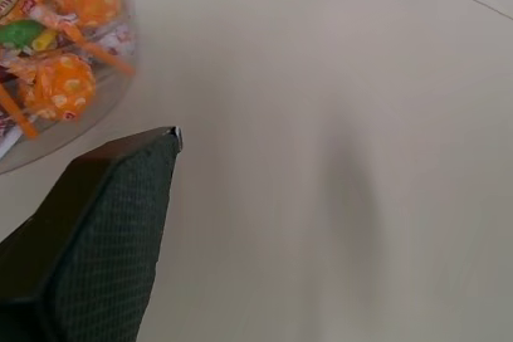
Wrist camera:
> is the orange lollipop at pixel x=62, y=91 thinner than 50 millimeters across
Yes
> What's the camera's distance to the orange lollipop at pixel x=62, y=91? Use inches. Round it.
Around 7 inches
